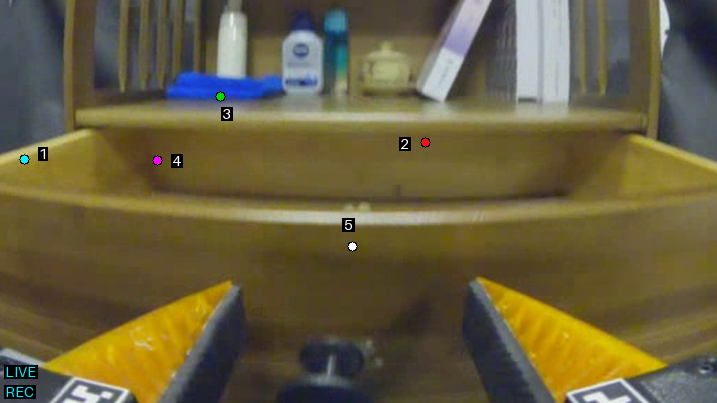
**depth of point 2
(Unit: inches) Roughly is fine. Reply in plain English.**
I'd estimate 16 inches.

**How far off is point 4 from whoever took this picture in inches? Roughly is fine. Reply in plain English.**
The depth is 17 inches.

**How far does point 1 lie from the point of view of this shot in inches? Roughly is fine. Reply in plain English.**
Depth: 10 inches.

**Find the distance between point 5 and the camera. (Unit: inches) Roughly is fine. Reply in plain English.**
Around 6 inches.

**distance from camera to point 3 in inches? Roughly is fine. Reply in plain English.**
Approximately 21 inches.

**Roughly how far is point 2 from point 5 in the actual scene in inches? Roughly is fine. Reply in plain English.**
My estimate is 10 inches.

